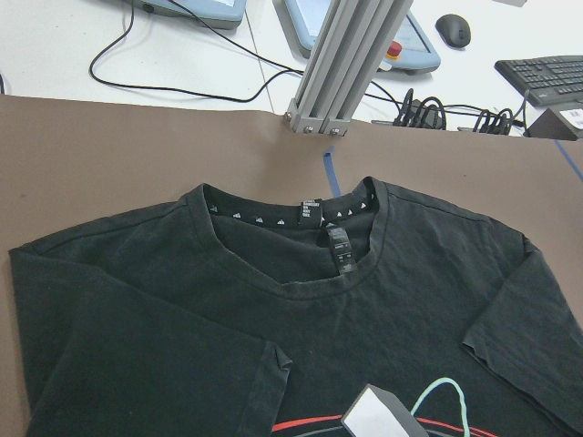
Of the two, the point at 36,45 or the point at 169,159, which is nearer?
the point at 169,159

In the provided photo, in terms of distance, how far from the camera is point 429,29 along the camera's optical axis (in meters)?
0.97

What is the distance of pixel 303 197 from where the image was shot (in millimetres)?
421

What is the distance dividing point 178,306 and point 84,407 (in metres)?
0.09

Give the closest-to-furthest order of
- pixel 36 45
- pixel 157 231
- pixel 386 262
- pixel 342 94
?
1. pixel 157 231
2. pixel 386 262
3. pixel 342 94
4. pixel 36 45

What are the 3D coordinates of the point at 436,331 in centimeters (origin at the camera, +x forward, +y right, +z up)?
(37.3, 12.7, -9.8)

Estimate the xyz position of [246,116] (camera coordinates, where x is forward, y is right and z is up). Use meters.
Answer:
(0.460, -0.049, 0.114)

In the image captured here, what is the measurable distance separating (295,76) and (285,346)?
1.711 feet

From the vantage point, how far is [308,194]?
0.42 meters

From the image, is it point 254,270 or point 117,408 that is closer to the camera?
point 117,408

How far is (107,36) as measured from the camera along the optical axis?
635 mm

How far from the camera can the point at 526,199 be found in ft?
1.74

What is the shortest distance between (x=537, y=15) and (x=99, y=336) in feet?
4.77

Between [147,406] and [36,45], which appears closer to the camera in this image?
[147,406]

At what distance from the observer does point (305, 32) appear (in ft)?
2.48

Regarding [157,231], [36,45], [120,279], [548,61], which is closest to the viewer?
[120,279]

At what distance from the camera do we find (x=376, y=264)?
1.280ft

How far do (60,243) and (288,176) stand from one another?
8.42 inches

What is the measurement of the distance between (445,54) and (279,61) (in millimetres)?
415

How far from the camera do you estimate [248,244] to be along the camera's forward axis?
36.2 centimetres

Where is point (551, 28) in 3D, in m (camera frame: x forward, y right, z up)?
(1.214, 0.749, 0.555)

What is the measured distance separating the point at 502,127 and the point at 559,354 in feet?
1.51

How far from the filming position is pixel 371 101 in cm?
74.0
